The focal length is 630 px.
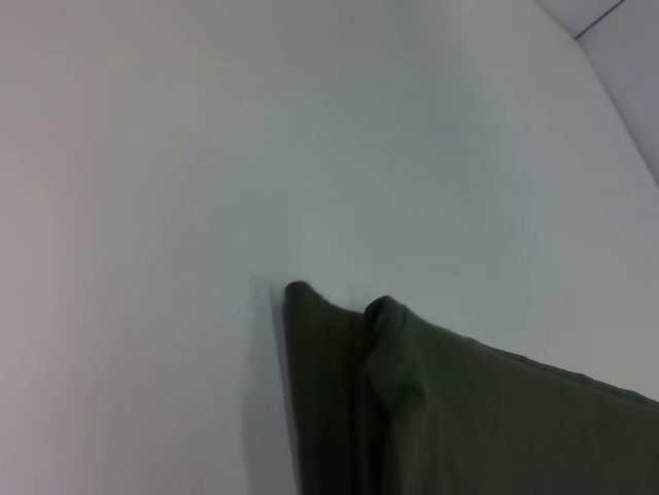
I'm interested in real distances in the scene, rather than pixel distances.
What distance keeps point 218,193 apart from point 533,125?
0.52m

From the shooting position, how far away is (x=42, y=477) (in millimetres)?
177

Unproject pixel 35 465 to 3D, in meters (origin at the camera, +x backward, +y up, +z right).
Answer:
(-0.177, -0.060, -0.080)

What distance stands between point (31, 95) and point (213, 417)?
141mm

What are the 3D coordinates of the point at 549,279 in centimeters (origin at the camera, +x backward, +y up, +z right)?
(-50.5, -2.3, 18.1)

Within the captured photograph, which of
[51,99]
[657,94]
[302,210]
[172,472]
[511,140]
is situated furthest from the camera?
[657,94]

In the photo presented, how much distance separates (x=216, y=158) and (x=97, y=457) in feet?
0.50

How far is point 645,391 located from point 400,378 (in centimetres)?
35.9

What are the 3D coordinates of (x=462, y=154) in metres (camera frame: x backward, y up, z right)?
(-0.518, 0.080, 0.115)

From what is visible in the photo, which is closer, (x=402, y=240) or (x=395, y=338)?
(x=395, y=338)

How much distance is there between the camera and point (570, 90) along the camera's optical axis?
3.032 ft

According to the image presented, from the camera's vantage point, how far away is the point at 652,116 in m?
1.04

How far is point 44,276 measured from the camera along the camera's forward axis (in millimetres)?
208

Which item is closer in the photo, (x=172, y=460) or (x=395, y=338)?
(x=172, y=460)

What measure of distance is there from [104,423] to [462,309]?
0.802 feet

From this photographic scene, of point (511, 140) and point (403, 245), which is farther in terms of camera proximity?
point (511, 140)

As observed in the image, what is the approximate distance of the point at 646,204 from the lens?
88.5 centimetres

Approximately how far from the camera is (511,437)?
31.5 cm

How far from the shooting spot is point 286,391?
25.4cm

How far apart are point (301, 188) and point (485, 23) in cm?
56.2

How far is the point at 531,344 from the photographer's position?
42.5 centimetres

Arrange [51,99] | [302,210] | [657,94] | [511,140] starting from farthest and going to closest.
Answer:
[657,94]
[511,140]
[302,210]
[51,99]

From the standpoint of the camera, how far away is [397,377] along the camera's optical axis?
256 mm
